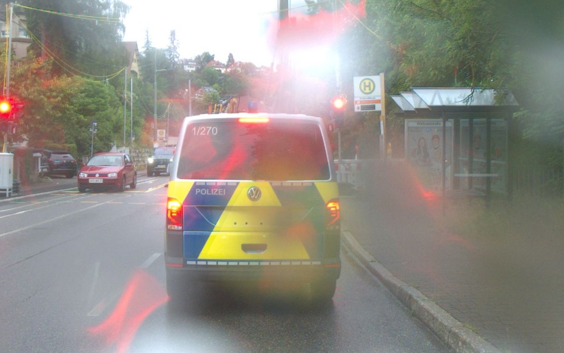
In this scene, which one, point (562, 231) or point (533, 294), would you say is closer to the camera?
point (533, 294)

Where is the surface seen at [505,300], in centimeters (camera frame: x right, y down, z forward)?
(214, 113, 699)

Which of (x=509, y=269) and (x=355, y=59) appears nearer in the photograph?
(x=509, y=269)

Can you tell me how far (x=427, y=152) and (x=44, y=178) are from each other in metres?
19.2

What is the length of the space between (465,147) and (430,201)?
1692 millimetres

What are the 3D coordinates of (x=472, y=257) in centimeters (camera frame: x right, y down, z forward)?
(264, 108, 1005)

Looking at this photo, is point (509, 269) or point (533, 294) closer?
point (533, 294)

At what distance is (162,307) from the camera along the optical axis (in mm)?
6876

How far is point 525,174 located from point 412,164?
566 cm

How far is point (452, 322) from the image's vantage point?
6.32 metres

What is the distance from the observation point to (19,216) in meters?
16.0

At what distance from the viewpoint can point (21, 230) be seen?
13560 millimetres

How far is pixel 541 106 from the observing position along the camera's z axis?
22.9 metres

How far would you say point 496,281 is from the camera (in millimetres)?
8294

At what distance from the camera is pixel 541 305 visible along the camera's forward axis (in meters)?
6.80

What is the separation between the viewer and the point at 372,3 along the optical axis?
3183cm

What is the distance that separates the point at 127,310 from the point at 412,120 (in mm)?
13583

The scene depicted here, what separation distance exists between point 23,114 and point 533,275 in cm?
2321

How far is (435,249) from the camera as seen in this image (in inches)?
438

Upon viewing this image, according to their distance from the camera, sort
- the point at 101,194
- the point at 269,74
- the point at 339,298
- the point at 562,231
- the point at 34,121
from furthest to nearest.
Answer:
the point at 269,74 → the point at 34,121 → the point at 101,194 → the point at 562,231 → the point at 339,298

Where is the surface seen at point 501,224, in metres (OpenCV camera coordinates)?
(3.79, 0.78, 12.56)

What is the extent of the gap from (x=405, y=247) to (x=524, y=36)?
5.50 m

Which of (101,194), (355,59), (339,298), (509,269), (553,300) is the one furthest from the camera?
(355,59)
